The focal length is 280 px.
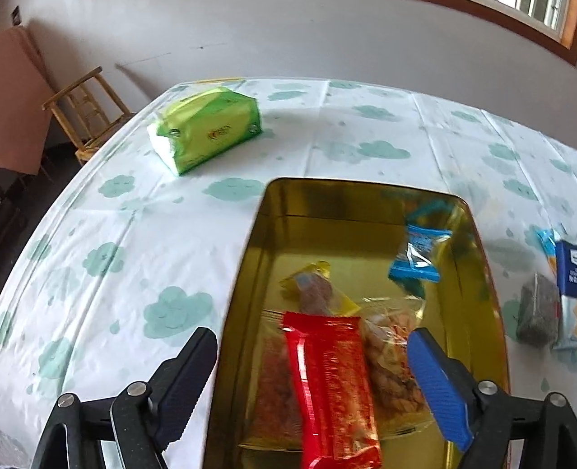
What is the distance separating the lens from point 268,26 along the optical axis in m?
0.941

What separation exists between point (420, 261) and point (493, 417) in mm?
167

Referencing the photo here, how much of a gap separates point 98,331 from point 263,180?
0.231 m

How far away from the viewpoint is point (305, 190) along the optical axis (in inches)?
9.17

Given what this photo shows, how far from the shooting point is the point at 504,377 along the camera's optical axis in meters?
0.112

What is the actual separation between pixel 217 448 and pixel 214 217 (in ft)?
0.684

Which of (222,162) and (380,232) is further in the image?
(222,162)

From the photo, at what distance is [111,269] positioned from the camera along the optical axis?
0.795 feet

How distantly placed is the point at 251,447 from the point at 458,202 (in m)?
0.243

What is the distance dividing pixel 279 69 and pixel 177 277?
1148mm

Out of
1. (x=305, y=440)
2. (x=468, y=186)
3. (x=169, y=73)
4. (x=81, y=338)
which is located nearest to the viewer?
(x=305, y=440)

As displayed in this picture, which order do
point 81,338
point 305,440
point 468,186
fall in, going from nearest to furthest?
point 305,440
point 81,338
point 468,186

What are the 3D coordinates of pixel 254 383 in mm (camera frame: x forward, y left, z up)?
(171, 25, -101)

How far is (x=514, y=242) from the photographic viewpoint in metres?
0.232

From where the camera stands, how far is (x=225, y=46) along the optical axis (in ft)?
3.394

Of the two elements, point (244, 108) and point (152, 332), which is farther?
point (244, 108)

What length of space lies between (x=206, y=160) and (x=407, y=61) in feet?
3.386

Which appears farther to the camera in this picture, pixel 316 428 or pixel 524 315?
pixel 524 315

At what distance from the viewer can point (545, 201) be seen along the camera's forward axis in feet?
0.891

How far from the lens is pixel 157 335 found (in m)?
0.198

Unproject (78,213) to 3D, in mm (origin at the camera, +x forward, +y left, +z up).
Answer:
(305, 293, 35)

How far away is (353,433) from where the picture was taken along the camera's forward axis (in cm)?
12.3

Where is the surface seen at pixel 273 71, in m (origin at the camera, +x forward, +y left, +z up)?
(1.094, 0.079, 0.733)
